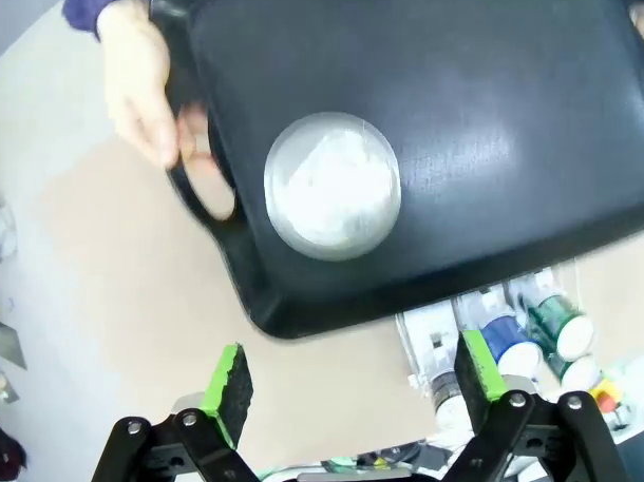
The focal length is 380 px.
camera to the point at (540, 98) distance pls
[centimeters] The range from the camera to the point at (540, 98) is 24.1 centimeters.
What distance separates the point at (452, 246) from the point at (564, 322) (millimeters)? A straight line from the point at (452, 246) to the point at (564, 322) would be 186 millimeters long.
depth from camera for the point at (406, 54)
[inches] From the viewpoint of this photo, the point at (406, 54) is 9.8 inches away.
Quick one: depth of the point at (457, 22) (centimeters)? The point at (457, 22) is at a depth of 23.6 centimeters.
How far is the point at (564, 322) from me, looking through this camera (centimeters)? The camera is separated from the point at (564, 322) by 34.0 centimeters.
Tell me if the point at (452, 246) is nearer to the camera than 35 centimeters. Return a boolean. True
